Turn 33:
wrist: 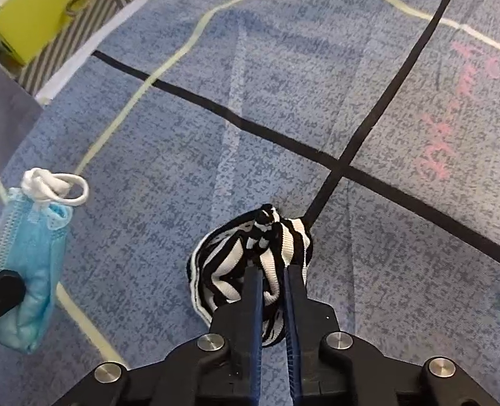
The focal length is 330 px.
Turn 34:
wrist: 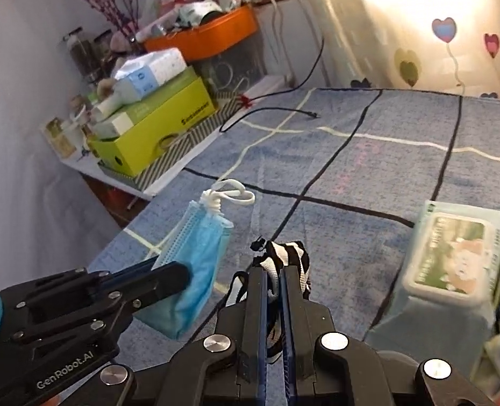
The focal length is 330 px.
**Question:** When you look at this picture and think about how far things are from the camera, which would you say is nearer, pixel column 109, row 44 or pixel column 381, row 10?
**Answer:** pixel column 381, row 10

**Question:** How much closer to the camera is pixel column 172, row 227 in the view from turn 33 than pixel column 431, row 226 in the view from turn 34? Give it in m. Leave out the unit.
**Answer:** 0.074

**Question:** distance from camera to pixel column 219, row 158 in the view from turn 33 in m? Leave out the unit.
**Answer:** 0.193

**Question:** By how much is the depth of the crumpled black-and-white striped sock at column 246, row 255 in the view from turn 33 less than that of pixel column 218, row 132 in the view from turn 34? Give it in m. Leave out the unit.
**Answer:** 0.570

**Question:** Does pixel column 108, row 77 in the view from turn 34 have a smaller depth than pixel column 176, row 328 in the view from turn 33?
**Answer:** No

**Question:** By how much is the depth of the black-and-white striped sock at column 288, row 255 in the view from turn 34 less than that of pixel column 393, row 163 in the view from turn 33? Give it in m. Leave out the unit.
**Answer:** 0.021

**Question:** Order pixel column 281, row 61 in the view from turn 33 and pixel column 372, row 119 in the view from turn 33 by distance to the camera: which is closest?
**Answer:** pixel column 372, row 119 in the view from turn 33

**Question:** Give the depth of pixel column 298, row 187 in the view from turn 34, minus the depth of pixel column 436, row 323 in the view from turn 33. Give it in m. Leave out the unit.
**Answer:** 0.332

